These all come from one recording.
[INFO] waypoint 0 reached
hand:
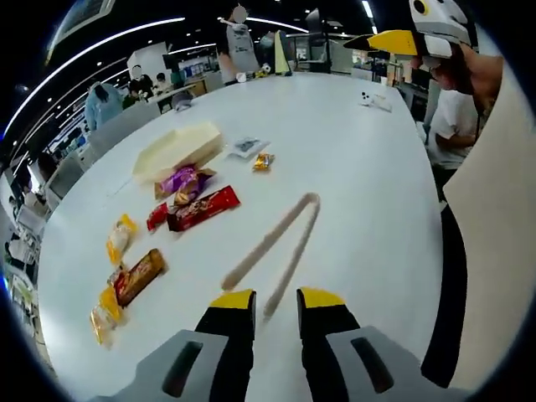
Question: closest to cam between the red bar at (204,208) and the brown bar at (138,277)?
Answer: the brown bar

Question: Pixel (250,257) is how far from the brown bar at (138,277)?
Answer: approximately 13.1 centimetres

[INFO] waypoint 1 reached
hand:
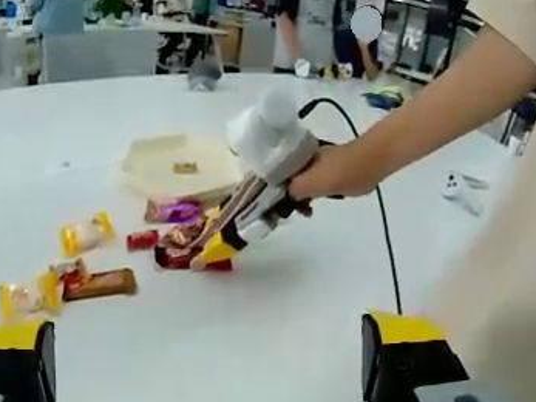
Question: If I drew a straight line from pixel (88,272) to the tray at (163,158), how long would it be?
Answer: approximately 29.5 centimetres

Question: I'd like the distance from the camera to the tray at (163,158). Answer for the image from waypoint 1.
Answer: approximately 57.7 centimetres

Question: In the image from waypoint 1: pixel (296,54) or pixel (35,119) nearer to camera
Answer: pixel (35,119)

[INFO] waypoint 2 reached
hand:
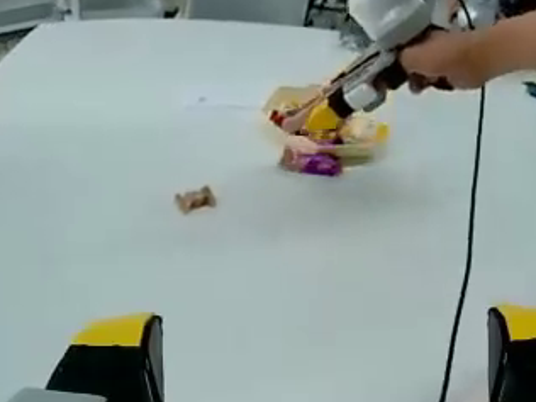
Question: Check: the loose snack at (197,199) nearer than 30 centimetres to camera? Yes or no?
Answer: no

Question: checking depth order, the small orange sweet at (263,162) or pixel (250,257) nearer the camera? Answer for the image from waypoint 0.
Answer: pixel (250,257)

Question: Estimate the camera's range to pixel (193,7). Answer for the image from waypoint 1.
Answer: approximately 342.8 centimetres

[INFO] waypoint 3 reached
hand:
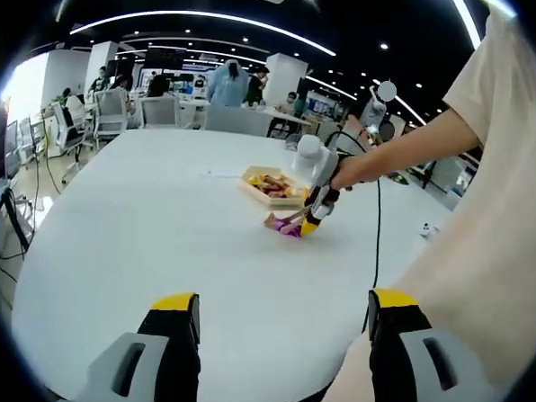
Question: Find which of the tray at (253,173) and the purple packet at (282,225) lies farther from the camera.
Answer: the tray

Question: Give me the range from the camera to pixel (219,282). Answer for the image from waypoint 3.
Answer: approximately 26.9 centimetres

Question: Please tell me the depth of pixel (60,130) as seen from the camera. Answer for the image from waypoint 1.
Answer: approximately 60.0 centimetres

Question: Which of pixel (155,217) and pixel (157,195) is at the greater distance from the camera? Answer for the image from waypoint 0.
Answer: pixel (157,195)

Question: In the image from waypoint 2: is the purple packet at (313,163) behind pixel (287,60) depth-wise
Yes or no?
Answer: no

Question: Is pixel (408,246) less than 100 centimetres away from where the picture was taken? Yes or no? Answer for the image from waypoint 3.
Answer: yes

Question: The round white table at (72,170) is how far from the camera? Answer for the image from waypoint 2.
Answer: approximately 40.8 centimetres

